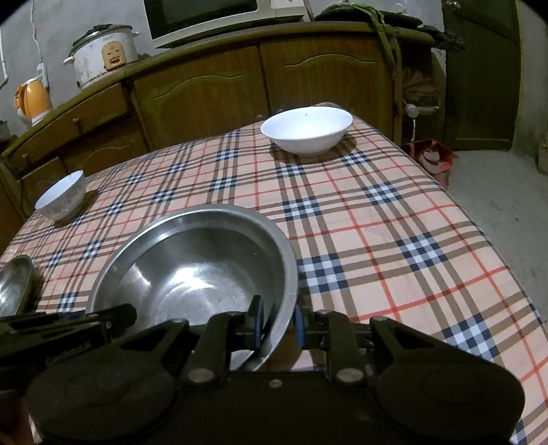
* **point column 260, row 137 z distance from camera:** 48 cm
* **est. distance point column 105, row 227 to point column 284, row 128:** 34 cm
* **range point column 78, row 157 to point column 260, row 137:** 68 cm
